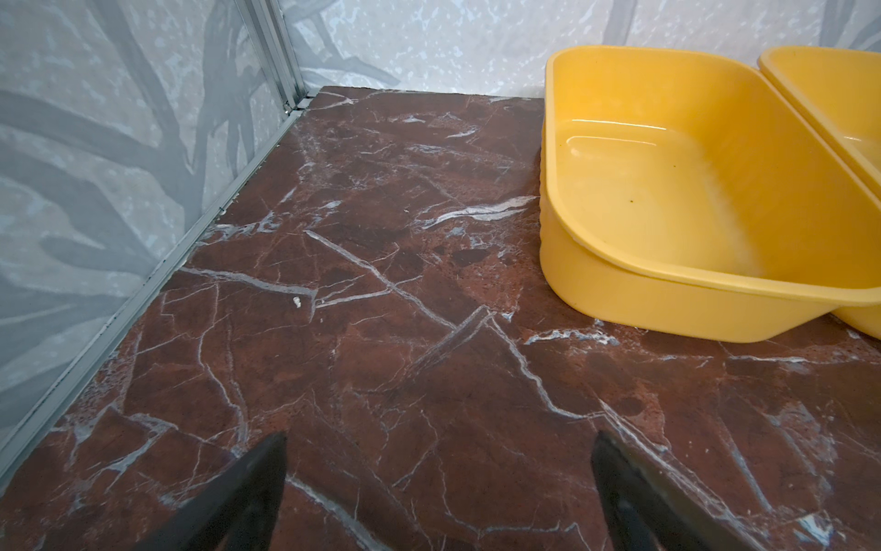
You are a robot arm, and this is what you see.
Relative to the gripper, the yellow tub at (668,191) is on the right.
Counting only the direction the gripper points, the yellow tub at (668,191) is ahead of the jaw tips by 19.2 cm.
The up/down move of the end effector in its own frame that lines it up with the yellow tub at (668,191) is 3.1 cm up.
